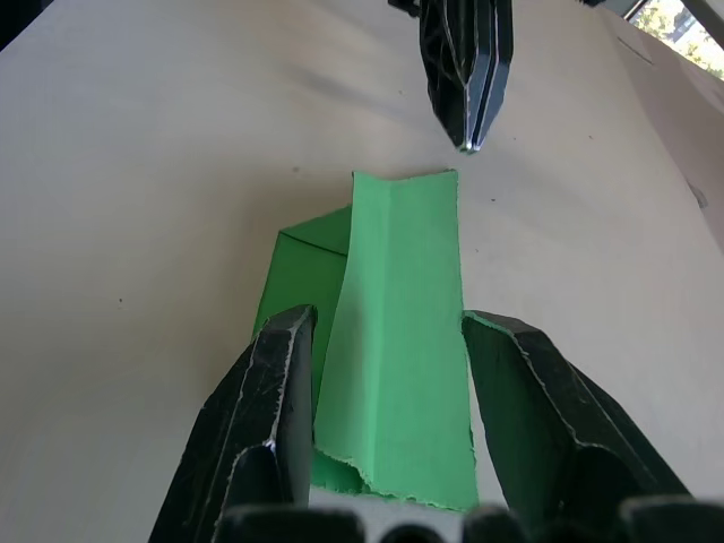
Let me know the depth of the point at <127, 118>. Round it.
14 cm.
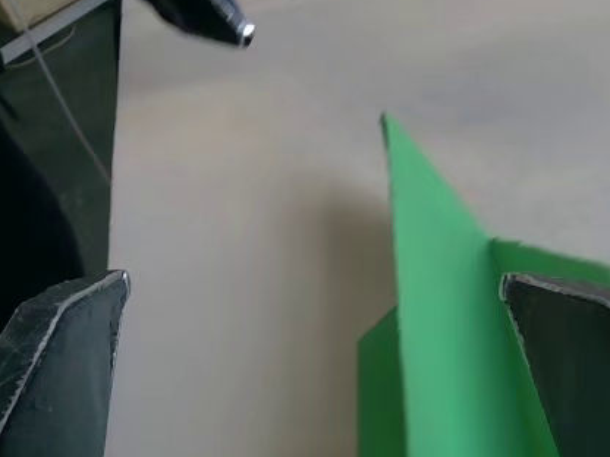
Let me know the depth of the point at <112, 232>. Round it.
25 cm.
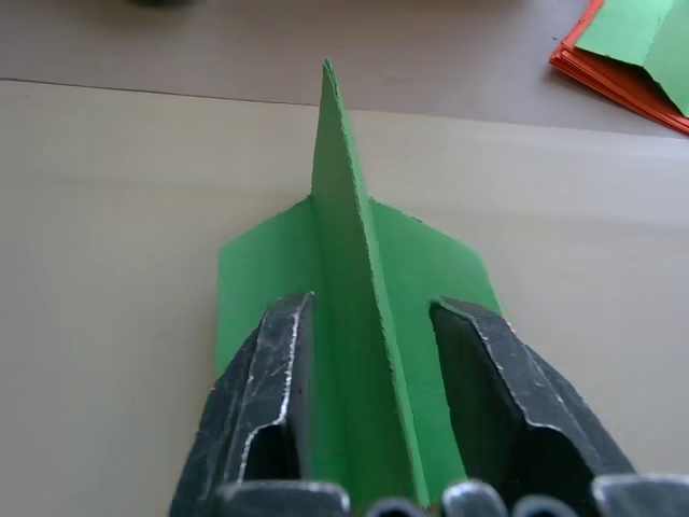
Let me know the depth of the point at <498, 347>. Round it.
7 cm.
